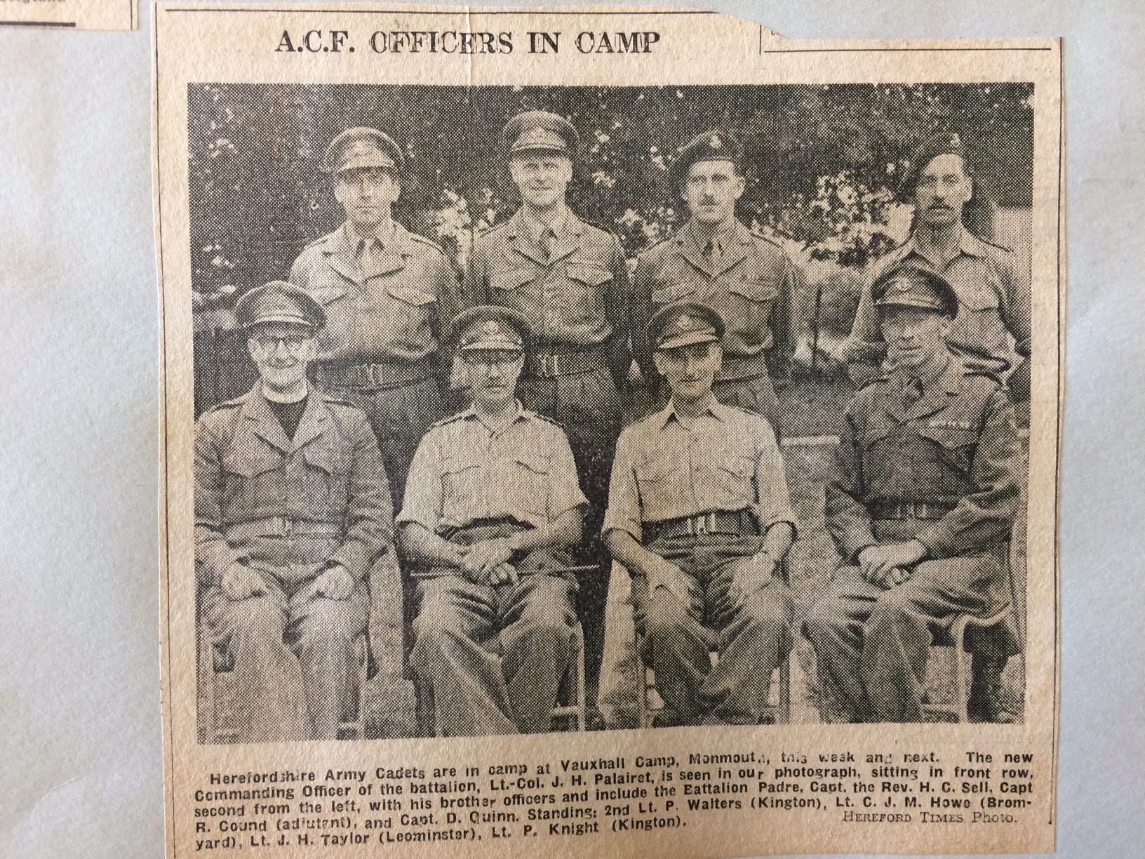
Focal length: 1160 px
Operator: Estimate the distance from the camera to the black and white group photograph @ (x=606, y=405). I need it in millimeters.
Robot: 169
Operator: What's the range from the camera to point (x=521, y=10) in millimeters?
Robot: 168
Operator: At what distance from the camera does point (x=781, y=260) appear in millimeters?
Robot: 169
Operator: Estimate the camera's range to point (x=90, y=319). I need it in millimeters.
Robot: 168
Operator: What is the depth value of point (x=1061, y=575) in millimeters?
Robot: 171
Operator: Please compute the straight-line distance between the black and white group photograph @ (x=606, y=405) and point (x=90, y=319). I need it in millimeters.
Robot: 76
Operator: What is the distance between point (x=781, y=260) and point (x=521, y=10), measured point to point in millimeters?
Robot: 52
